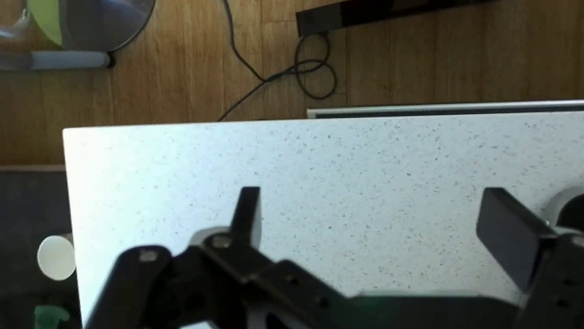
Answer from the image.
Which object lies further away from the lens, the spot at pixel (295, 163) or the spot at pixel (397, 74)?
Answer:
The spot at pixel (397, 74)
Along the viewing direction, how far away is the spot at pixel (240, 35)?
Answer:
Approx. 4.4 ft
How far are the spot at pixel (397, 74) and the spot at pixel (240, 35) from each other?
Answer:
Approx. 1.7 ft
Is the spot at pixel (311, 261) nearer to the camera than the spot at pixel (93, 94), or the other way round?
Answer:
The spot at pixel (311, 261)
